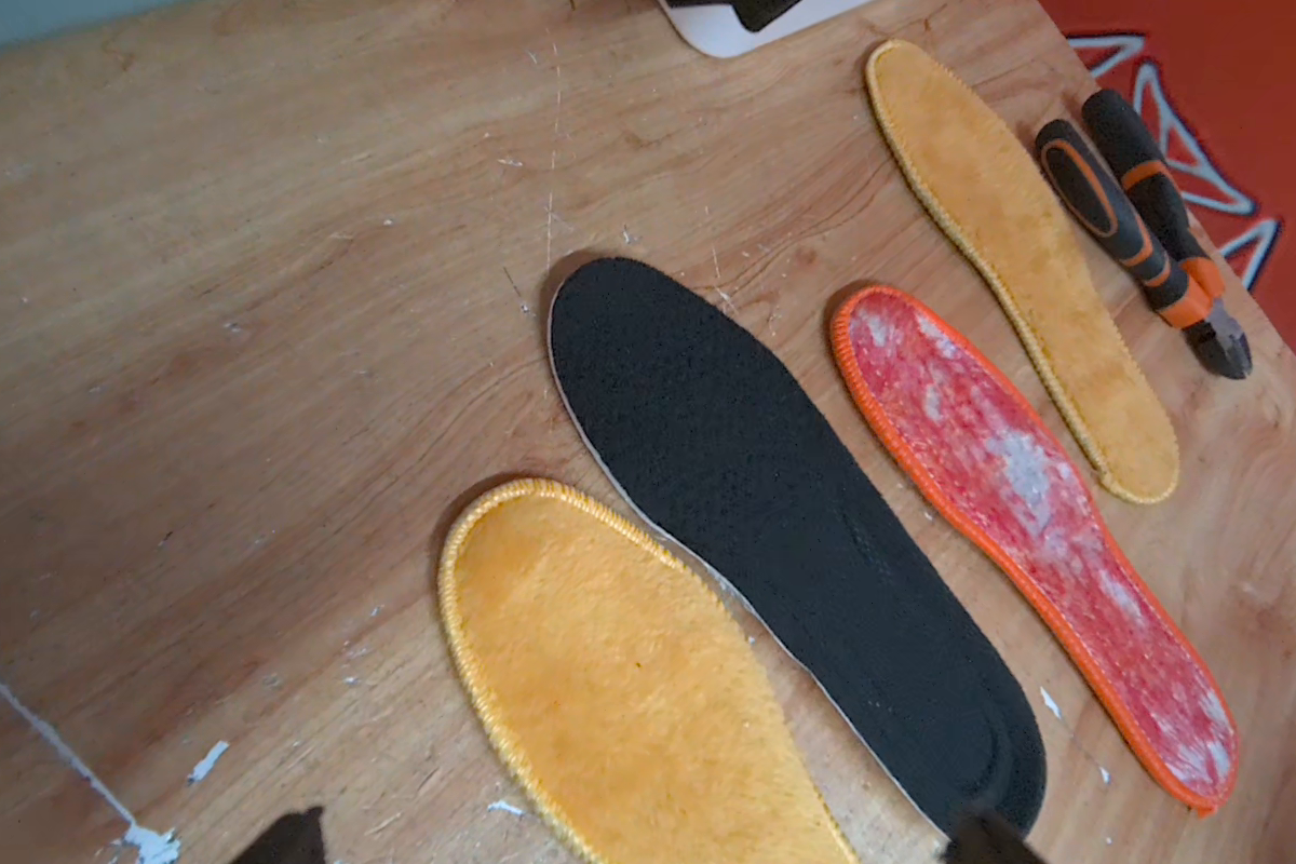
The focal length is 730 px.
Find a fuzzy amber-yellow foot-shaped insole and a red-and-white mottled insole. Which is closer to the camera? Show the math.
Fuzzy amber-yellow foot-shaped insole: pixel (612, 678), depth ≈ 21.7 cm
Red-and-white mottled insole: pixel (952, 417), depth ≈ 29.5 cm
Compare the depths: 21.7 < 29.5
Closer: fuzzy amber-yellow foot-shaped insole
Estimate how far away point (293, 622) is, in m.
0.193
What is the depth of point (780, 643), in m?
0.244
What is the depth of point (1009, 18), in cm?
40.2
